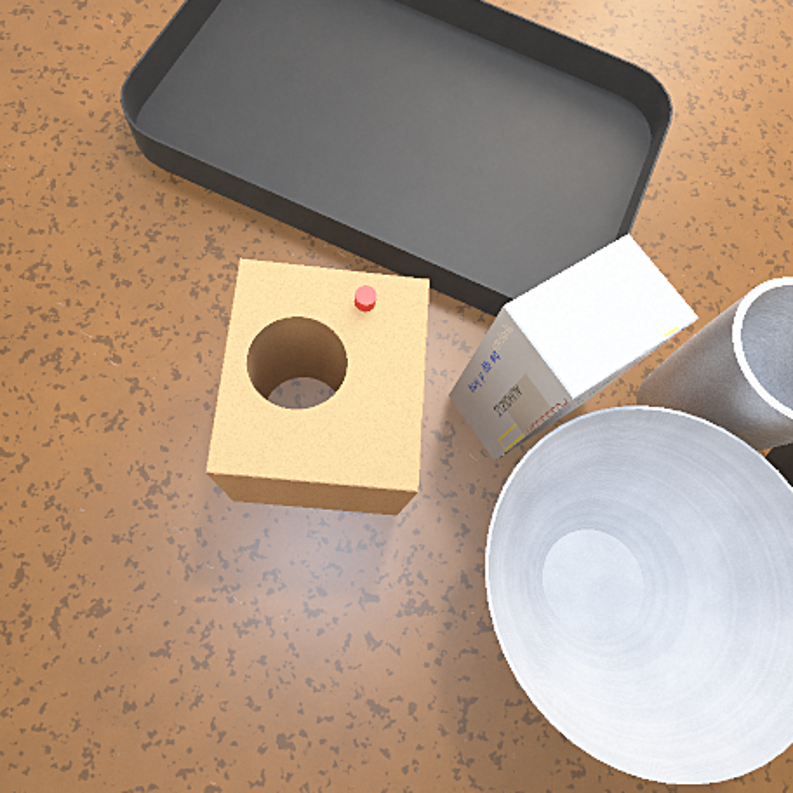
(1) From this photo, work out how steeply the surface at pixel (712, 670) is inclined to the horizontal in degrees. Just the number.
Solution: 52
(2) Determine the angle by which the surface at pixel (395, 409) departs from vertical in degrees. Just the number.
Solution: 90
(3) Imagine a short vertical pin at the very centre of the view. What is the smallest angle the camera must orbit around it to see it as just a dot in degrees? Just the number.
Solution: 22
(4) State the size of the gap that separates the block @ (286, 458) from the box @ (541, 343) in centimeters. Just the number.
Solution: 2.6
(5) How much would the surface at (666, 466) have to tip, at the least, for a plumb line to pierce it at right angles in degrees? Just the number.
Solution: 54
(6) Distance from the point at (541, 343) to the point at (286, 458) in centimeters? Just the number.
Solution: 11.5
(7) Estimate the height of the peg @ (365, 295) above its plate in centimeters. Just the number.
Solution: 0.6
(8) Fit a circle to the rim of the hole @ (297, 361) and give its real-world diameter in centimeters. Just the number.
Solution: 4.5
